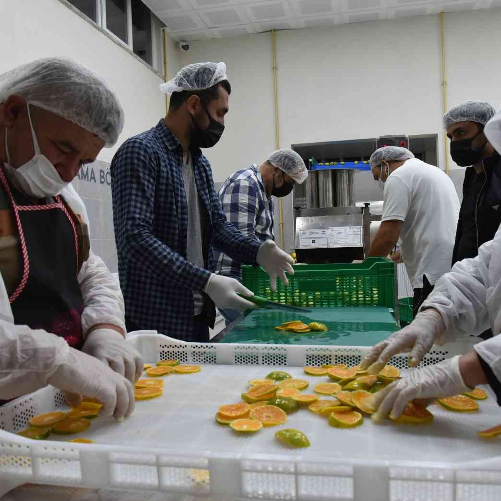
<question>Is the white latex glove at 420,388 located more distant from the camera compared to the white plastic crate at 268,465? Write 1 for yes and 0 for no.</question>
<answer>1</answer>
<question>Checking: how far is the surface at 139,157 from my camera right now?</question>
<answer>Somewhere near 1.72 meters.</answer>
<question>Hey, which is nearer the camera, the white face mask at 34,171 or the plaid shirt sleeve at 142,217?</question>
<answer>The white face mask, by the look of it.</answer>
<question>How far is the surface at 162,178 from where the picture was taken?</question>
<answer>Around 1.78 meters.</answer>
<question>Distance to the surface at 39,32 exceeds distance to the surface at 351,288 by how much?</question>
<answer>0.55 meters behind.</answer>
<question>What's the camera depth reading for the green plastic crate at 329,285?</question>
<answer>2.15 meters or so.</answer>
<question>Taking depth into account, what's the distance between the white latex glove at 420,388 and the green plastic crate at 329,285?</question>
<answer>Roughly 1.12 meters.</answer>
